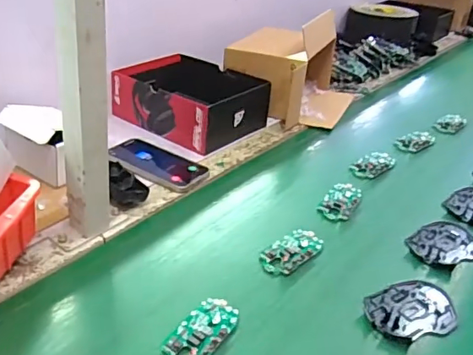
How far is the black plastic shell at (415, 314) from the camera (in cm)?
55.5
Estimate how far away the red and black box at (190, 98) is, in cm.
94.5
